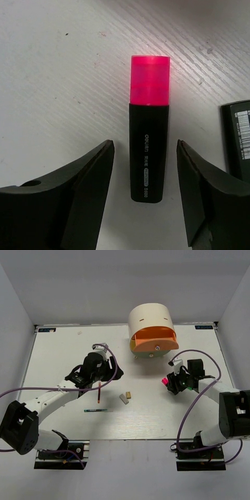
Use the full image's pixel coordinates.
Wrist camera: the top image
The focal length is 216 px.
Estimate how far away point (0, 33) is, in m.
0.158
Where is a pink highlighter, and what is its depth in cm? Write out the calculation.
Pixel: (149, 135)
Edge pixels: (147, 202), (149, 56)
Apparent size = √((149 − 147)² + (202 − 56)²) = 146 px
True size ≈ 10.3 cm
Depth = focal length × true size / apparent size = 216 × 10.3 / 146 = 15.2 cm
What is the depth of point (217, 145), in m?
0.157
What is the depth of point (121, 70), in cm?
15.4
